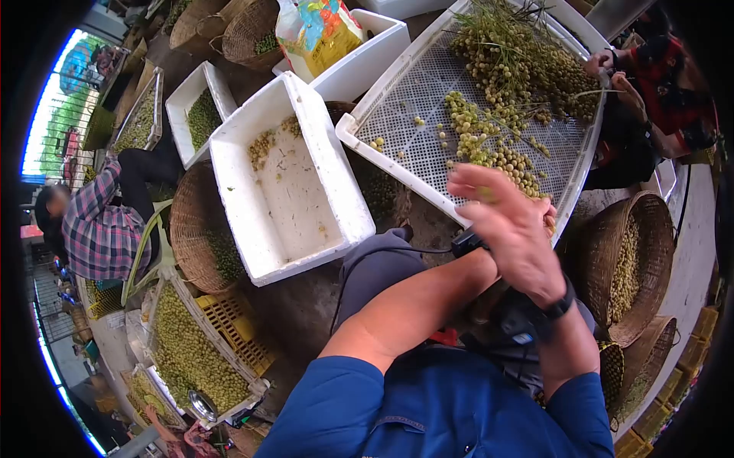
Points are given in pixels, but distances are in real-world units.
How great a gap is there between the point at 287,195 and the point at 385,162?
1.019 ft

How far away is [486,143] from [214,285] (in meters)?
1.049

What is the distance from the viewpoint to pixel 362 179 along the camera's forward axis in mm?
800

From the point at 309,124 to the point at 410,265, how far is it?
0.336 m

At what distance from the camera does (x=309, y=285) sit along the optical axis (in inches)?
34.93

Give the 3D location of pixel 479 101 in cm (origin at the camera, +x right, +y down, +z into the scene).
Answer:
(26.9, -32.5, 51.2)

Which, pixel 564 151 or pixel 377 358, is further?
pixel 564 151

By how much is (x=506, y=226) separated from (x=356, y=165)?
2.254 ft

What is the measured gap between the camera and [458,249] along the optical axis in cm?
33.4

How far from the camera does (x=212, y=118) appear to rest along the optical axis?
31.80 inches

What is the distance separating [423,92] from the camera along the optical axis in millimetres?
520

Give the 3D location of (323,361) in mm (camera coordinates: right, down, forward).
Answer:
(-61, 154, 228)

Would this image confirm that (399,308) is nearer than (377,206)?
Yes

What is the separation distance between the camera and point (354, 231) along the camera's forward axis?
45.2cm

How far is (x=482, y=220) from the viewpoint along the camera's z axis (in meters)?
0.194

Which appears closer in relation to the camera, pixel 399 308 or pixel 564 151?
pixel 399 308

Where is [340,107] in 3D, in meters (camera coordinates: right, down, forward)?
(-0.119, -0.377, 0.675)

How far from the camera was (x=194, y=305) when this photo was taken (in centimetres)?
60.0

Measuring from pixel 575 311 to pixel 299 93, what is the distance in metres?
0.616

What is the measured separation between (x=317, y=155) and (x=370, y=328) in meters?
0.329

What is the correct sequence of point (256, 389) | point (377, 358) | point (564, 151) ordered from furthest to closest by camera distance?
point (256, 389), point (564, 151), point (377, 358)

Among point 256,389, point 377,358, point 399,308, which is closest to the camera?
point 377,358

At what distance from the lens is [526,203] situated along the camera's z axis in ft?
0.621
